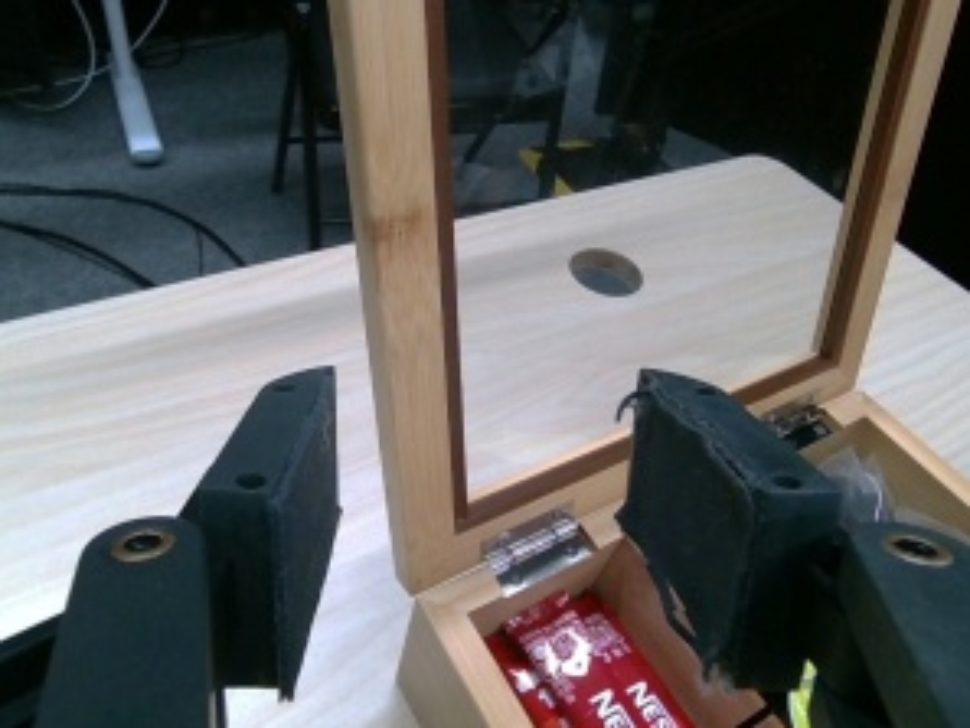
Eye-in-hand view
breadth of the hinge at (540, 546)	0.02 m.
